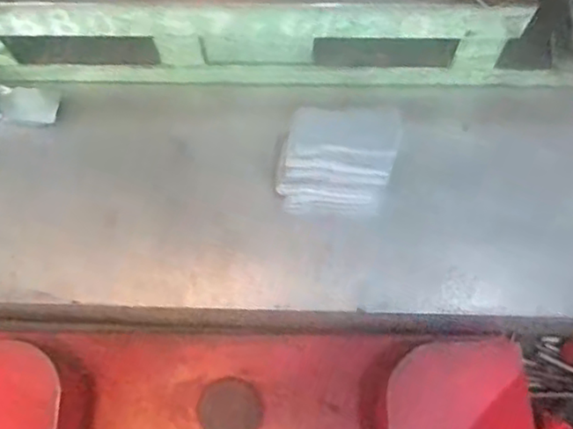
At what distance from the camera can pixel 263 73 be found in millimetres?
600

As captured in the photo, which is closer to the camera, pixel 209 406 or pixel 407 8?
pixel 407 8

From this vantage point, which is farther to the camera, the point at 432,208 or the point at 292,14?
the point at 432,208

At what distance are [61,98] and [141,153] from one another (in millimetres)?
100

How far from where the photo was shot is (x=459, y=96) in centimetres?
61.2

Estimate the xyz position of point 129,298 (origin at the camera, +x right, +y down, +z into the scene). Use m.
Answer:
(-0.141, 0.075, 0.587)

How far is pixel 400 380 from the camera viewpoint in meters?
0.584

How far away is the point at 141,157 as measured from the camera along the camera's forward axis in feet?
2.009

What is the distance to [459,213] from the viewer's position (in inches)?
23.32

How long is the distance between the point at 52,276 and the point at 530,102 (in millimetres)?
472

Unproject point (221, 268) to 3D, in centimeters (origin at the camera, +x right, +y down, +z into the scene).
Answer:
(-5.9, 4.7, 58.5)

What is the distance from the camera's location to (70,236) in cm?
60.4

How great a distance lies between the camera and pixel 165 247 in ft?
1.956

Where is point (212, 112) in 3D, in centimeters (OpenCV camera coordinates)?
(-7.0, -9.7, 60.7)

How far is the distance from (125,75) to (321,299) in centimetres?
28.5

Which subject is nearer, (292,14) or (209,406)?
(292,14)

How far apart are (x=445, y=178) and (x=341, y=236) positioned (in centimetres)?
11.3

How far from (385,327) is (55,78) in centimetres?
40.9

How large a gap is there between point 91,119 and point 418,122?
0.311 m

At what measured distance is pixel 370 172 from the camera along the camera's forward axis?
528 millimetres

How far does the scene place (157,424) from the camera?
62.9cm
